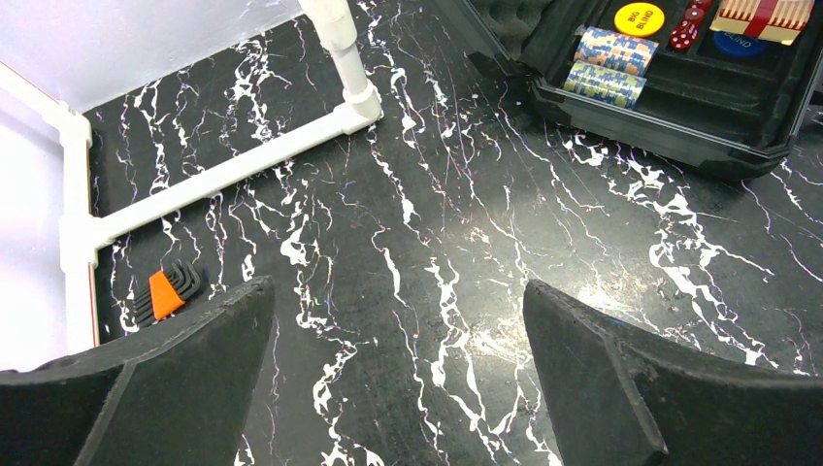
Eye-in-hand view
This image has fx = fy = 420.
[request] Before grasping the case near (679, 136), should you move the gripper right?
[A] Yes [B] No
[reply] A
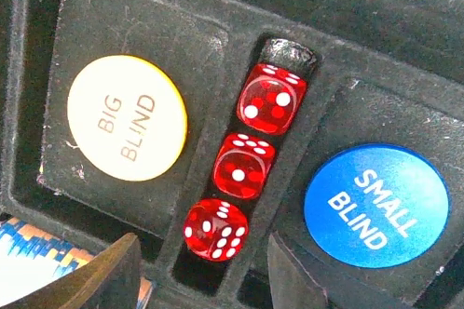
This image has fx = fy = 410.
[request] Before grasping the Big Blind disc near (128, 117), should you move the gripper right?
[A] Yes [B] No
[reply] B
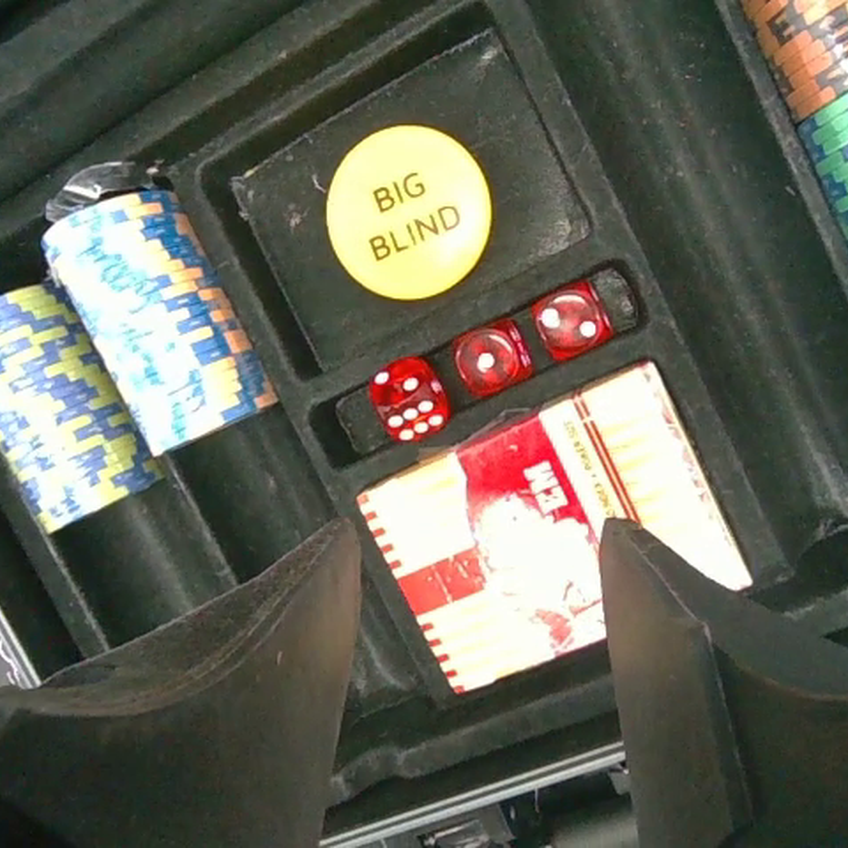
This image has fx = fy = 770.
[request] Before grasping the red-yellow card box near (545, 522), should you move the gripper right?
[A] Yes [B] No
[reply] A
